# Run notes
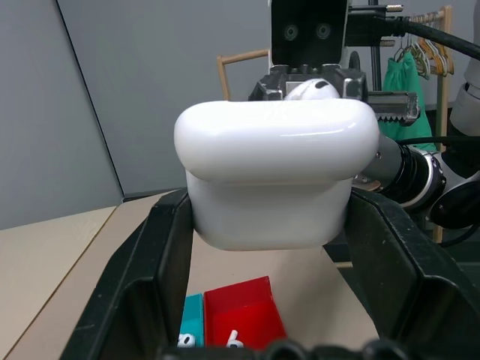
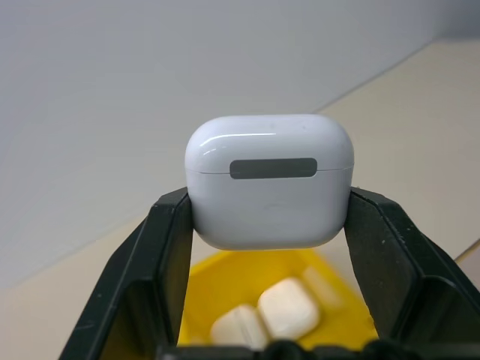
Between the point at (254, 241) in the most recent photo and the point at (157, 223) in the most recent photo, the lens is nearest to the point at (157, 223) in the most recent photo.
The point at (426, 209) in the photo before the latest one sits 285 mm from the camera.
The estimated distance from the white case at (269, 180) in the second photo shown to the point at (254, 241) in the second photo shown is 21 mm.
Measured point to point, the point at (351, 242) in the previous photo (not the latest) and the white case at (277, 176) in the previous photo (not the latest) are 37 mm apart.
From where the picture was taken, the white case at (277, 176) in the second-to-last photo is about 72 mm away.
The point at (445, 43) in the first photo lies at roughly 149 mm from the camera.
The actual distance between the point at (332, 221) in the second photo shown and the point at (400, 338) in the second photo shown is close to 34 mm.
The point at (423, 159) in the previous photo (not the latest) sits 272 mm from the camera.
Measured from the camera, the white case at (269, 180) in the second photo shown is 85 mm away.
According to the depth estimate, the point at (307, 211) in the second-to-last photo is 89 mm from the camera.
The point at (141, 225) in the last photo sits 71 mm from the camera.
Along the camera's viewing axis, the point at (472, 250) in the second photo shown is 253 mm out.
